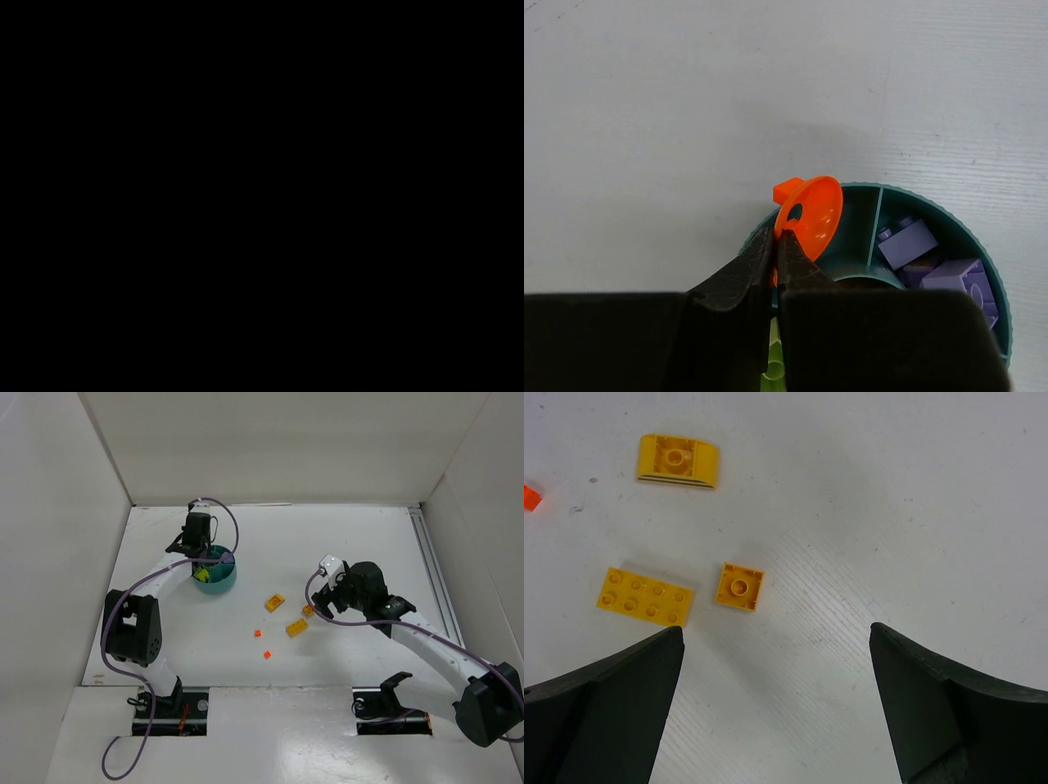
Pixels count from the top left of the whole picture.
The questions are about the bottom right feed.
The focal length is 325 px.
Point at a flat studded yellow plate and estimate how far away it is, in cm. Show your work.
Pixel: (645, 599)
Opposite edges: (602, 586), (689, 611)
Span in pixels = √((689 − 602)² + (611 − 586)²) = 91 px
True span ≈ 6.6 cm
Depth = focal length × true span ÷ span in pixels = 325 × 6.6 ÷ 91 = 23.6 cm
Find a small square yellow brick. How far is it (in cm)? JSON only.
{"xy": [739, 588], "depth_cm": 25.2}
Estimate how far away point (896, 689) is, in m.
0.113
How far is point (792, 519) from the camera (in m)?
0.278
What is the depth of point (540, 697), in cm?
7.1
